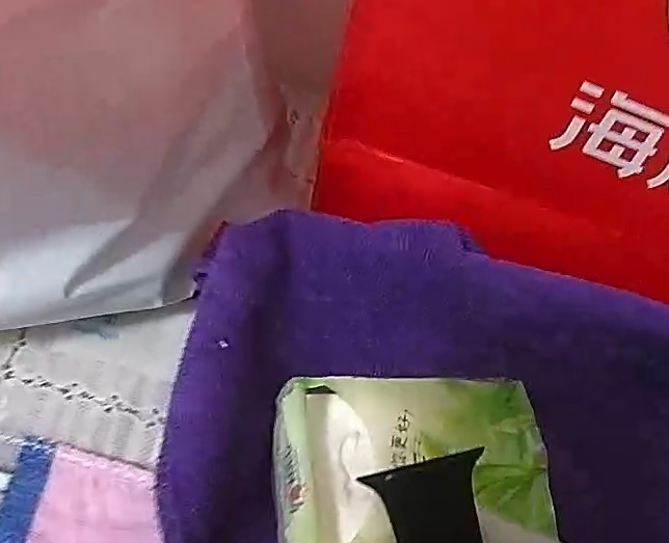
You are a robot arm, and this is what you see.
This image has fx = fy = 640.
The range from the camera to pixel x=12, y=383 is 0.188 metres.
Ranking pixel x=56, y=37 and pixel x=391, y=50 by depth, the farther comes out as pixel x=391, y=50.
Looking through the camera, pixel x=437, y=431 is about 0.163 metres away.
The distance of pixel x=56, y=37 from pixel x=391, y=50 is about 0.091 metres.
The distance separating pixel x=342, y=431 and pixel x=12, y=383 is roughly 0.111 metres.
